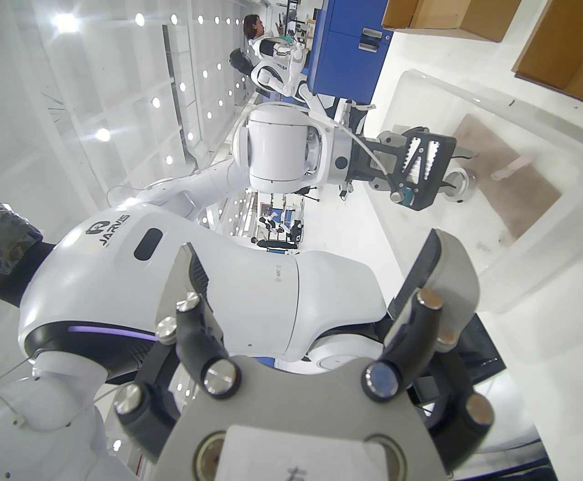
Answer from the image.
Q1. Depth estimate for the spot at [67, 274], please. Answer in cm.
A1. Approximately 27.3 cm.

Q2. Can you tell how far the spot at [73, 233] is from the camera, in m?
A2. Close to 0.320 m.

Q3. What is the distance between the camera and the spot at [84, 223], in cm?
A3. It's 33.3 cm away.

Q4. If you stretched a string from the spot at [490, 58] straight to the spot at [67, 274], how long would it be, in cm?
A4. 65.4 cm or so.

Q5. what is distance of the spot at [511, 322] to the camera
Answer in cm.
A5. 22.8 cm or so.

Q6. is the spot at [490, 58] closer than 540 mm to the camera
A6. Yes

